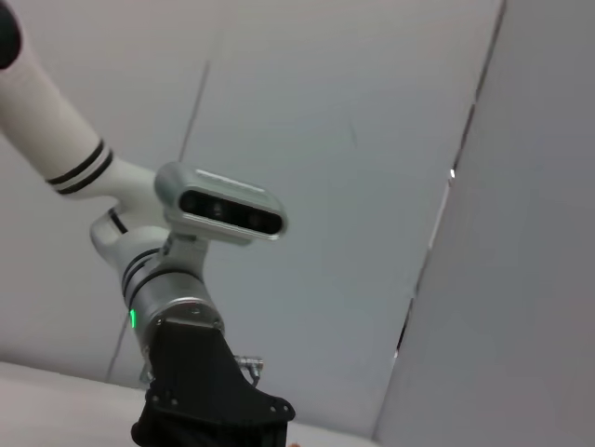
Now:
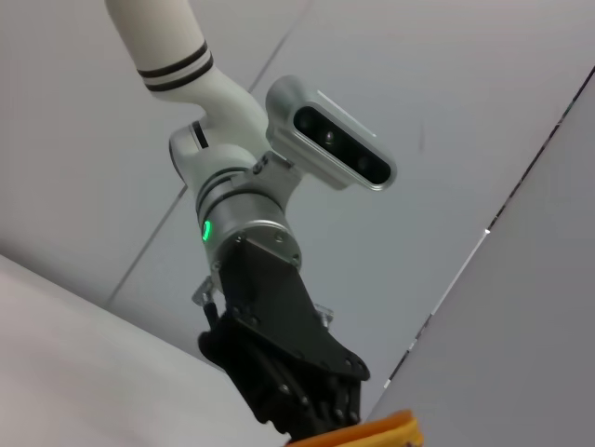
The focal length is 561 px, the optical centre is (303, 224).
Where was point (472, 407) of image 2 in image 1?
[469, 374]
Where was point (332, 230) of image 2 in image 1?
[298, 247]
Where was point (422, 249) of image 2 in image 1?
[387, 239]
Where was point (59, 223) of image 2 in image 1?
[40, 316]
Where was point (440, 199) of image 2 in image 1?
[390, 189]
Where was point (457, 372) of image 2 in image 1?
[449, 345]
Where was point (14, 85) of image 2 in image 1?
out of view
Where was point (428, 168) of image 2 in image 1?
[370, 164]
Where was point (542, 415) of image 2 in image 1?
[530, 366]
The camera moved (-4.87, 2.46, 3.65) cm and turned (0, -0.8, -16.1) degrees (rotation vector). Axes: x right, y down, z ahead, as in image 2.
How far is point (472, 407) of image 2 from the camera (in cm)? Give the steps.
Same point in image 1: (469, 374)
Lens distortion: small
With the camera's turn undone = (469, 374) rotated by (0, 0.8, 16.1) degrees = (429, 416)
Disparity in x = 429 − 472 = -43 px
Pixels from centre = 429 − 303 = 126 px
Depth = (focal length × move right − pixels from centre × move ahead) / disparity = (561 × (-4.87) − 126 × 3.65) / (-43) = (-2732.07 − 459.9) / (-43) = -3191.97 / (-43) = 74.2 cm
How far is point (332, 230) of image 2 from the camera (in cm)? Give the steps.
Same point in image 1: (298, 247)
Lens distortion: small
With the camera's turn undone = (298, 247) rotated by (0, 0.8, 16.1) degrees = (300, 246)
Disparity in x = 300 − 332 = -32 px
Pixels from centre = 300 − 303 = -3 px
Depth = (focal length × move right − pixels from centre × move ahead) / disparity = (561 × (-4.87) − (-3) × 3.65) / (-32) = (-2732.07 − (-10.95)) / (-32) = -2721.12 / (-32) = 85.0 cm
